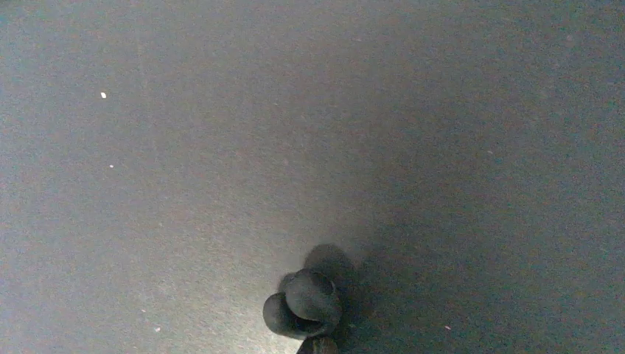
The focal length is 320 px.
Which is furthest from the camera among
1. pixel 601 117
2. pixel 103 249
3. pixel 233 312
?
pixel 103 249

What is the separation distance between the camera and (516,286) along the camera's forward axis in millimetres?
90

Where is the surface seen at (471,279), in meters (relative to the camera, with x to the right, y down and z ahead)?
(0.048, 0.030, 0.094)

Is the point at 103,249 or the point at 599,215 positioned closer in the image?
the point at 599,215

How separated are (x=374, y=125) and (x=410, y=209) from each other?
29 mm

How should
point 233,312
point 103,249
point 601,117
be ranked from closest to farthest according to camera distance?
point 601,117, point 233,312, point 103,249

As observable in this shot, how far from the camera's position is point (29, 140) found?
15.7cm

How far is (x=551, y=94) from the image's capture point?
0.280 feet

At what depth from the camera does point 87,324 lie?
0.149 m

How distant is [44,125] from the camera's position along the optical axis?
0.501ft

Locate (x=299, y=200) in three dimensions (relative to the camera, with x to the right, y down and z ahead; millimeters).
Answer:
(-3, 8, 111)

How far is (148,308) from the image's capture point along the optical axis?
0.136 meters

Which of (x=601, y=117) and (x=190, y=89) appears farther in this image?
(x=190, y=89)

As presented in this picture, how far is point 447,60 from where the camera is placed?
0.093 metres

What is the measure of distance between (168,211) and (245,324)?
5.4 centimetres

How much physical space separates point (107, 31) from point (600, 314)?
0.654ft

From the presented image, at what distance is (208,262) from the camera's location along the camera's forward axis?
0.124 metres

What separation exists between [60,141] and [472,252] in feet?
0.588

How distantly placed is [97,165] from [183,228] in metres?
0.054

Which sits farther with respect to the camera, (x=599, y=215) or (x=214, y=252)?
(x=214, y=252)

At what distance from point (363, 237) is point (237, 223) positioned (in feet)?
0.155

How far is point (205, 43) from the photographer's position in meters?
0.121

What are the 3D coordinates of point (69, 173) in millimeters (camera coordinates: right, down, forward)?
(-113, -2, 149)
